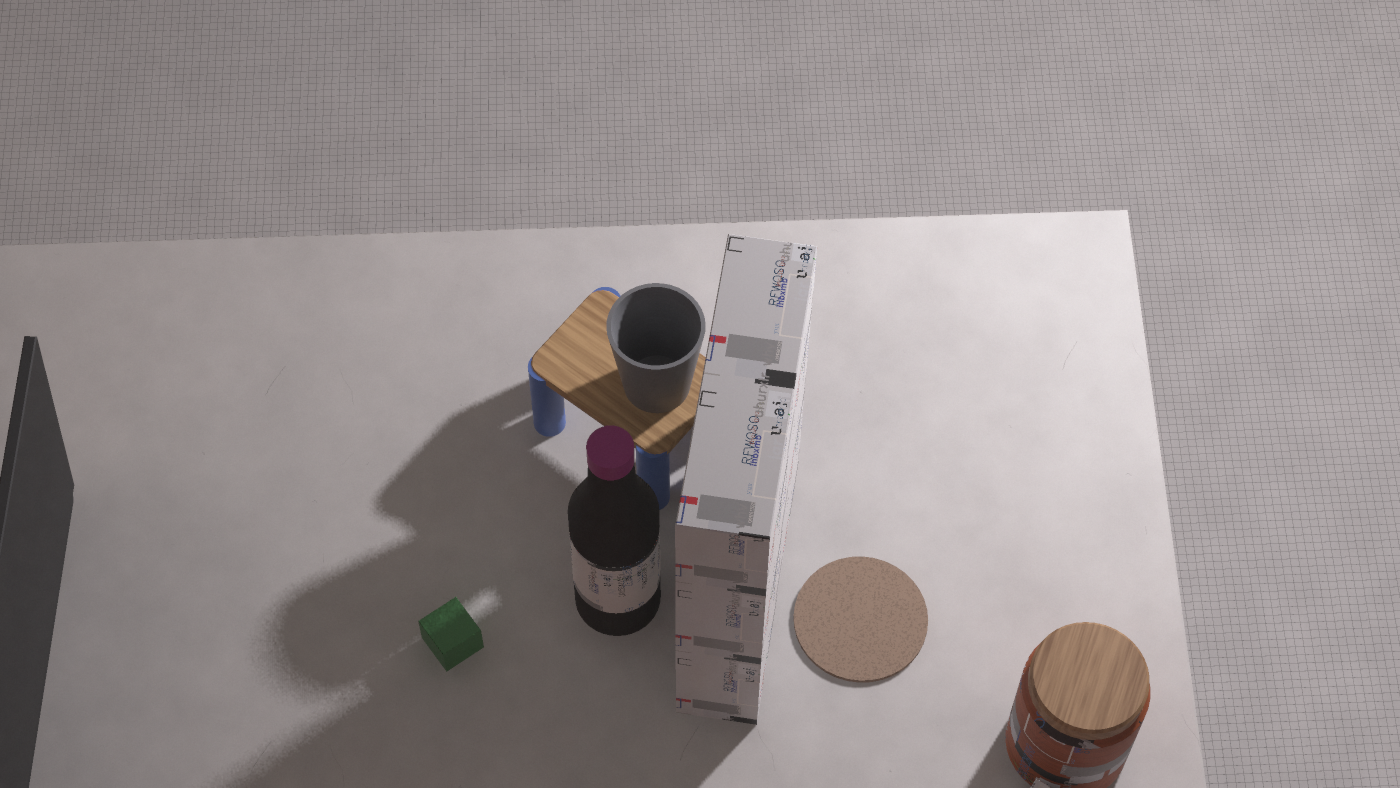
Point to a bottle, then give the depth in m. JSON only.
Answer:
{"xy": [614, 538], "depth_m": 1.704}

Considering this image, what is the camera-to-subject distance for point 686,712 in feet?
5.92

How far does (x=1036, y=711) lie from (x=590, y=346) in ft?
1.32

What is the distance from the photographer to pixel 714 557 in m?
1.57

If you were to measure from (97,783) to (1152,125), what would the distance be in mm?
1532

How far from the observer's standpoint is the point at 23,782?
5.760 ft

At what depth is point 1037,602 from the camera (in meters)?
1.85

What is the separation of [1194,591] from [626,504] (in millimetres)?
1093

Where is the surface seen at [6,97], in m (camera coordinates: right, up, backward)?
(-0.760, 0.325, -2.898)

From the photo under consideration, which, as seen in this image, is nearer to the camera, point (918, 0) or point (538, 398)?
point (538, 398)

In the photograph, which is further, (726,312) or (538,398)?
(538,398)

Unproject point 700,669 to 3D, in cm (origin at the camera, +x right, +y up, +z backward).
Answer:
(0.0, -18.0, -173.2)

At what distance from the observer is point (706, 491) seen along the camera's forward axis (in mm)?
1553

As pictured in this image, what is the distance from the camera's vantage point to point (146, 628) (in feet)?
6.02

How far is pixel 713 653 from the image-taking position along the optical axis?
1704 mm

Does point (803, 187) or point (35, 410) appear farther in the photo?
point (803, 187)

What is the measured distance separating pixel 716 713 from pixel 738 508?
0.954 feet

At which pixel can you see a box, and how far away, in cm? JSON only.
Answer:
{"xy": [741, 477], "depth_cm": 155.7}

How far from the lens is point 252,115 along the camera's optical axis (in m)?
2.89
